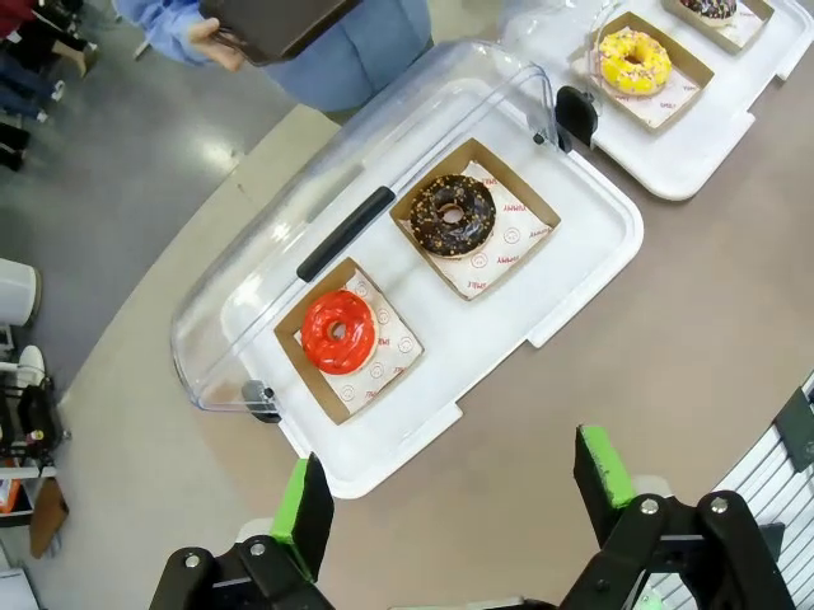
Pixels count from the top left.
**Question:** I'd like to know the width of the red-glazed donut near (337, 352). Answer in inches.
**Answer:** 3.4in

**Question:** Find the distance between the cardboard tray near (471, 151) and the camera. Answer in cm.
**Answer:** 49.3cm

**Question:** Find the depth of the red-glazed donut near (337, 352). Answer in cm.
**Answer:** 49.3cm

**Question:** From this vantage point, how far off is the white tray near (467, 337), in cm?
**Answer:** 47.9cm

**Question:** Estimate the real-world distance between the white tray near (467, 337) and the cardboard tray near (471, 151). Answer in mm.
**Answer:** 207mm

